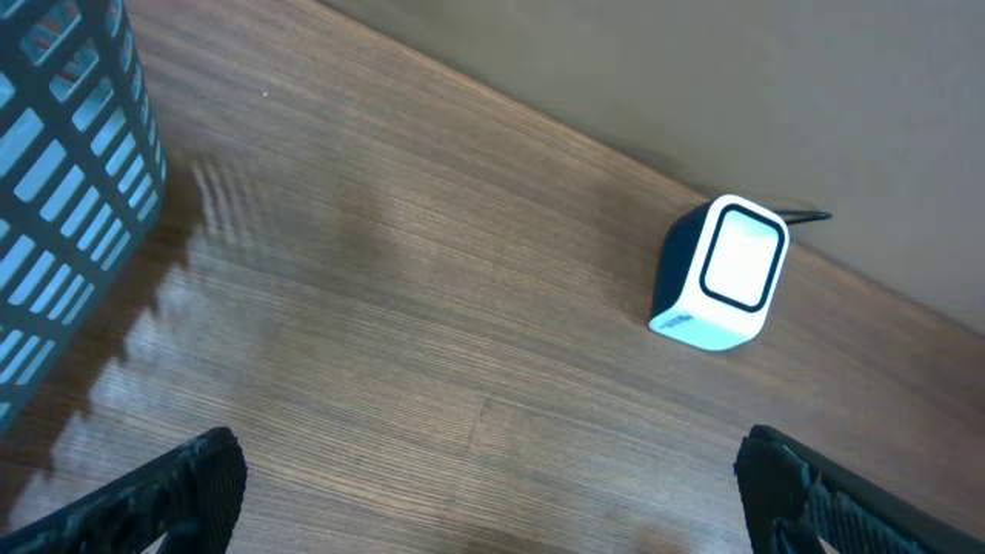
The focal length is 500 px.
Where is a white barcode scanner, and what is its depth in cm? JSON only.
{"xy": [727, 243], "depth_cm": 42.6}
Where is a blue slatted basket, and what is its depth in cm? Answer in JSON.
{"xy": [83, 170], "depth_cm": 23.0}
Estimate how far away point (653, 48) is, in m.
0.40
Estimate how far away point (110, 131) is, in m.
0.24
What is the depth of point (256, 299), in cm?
36.5
